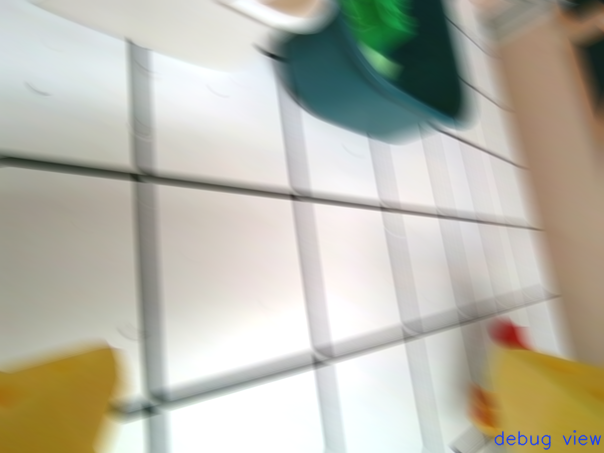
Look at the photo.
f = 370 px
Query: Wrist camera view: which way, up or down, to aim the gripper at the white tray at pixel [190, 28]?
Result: I'd say up.
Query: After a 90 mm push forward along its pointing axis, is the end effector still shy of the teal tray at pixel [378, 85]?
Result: Yep.
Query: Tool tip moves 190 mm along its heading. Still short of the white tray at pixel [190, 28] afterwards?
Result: Nope.
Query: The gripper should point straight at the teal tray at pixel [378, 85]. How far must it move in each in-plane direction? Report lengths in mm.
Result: 42 mm to the right and 51 mm up.
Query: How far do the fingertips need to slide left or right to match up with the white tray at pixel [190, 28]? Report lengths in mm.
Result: It's 53 mm to the left.
